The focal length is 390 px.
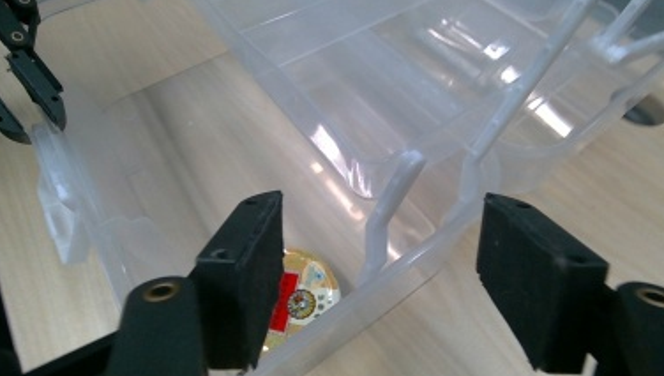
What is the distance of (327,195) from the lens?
306 millimetres

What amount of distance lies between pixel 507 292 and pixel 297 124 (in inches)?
10.82

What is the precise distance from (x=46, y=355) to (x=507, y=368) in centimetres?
29.4

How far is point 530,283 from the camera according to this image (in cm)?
7.6

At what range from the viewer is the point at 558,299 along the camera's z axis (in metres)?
0.068

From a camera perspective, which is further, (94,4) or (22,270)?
(94,4)

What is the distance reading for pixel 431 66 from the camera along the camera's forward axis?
0.385 meters

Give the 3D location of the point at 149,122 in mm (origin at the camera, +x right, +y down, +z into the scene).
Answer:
(-168, -60, 358)

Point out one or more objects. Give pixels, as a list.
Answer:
- red label (285, 300)

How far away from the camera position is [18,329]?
0.261m

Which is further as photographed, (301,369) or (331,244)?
(331,244)

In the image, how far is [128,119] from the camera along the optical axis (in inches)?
14.23

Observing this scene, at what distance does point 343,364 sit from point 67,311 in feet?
0.629

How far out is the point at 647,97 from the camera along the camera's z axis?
352 mm

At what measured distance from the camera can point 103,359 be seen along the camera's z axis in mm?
63

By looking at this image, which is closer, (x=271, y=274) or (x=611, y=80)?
(x=271, y=274)

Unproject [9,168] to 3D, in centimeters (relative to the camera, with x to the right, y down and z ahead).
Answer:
(-27.5, -1.7, 33.5)

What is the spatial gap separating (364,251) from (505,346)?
0.110 metres
